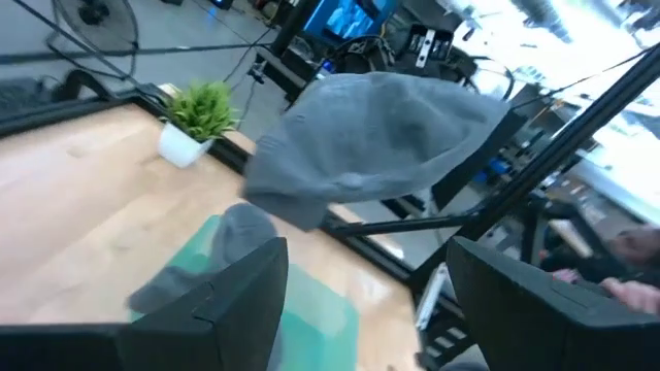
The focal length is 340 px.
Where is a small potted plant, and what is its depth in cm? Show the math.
Position in the image: (200, 111)
Edge pixels: (159, 151), (229, 89)
Apparent span = sqrt((229 - 159)**2 + (151 - 89)**2) = 94 px
Actual span ~ 16.3 cm
Depth = focal length * actual span / apparent span = 340 * 16.3 / 94 = 59.0 cm
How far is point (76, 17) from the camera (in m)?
2.079
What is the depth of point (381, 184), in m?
0.253
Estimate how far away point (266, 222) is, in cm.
39.7
